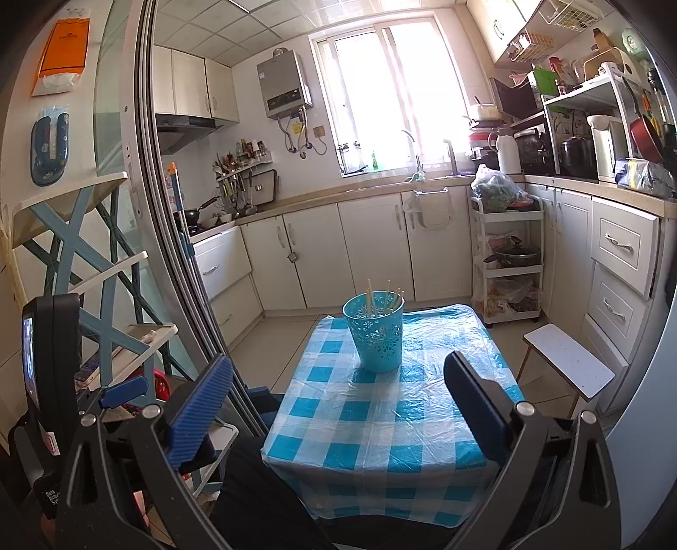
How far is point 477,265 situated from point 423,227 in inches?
14.34

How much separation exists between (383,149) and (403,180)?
11.83 inches

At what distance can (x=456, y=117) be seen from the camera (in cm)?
152.3

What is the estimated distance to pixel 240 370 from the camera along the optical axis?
4.564ft

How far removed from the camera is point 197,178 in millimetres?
1940

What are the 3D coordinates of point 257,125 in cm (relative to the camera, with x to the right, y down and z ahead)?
(-69.1, -134.9, 184.3)

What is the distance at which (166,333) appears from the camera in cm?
42.6

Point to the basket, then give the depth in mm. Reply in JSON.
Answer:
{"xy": [375, 334], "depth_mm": 529}

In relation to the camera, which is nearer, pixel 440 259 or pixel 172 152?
pixel 440 259

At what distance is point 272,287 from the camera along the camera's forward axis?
1.816m

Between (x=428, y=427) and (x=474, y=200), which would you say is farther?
(x=474, y=200)

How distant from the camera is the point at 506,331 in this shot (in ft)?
3.767

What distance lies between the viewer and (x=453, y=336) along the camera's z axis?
631 millimetres

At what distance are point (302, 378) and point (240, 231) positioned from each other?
4.447 ft

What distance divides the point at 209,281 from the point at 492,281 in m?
1.563

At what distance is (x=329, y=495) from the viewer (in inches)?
15.29

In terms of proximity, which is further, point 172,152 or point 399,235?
point 172,152

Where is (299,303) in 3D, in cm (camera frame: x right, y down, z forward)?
(-27.6, 14.2, 181.7)
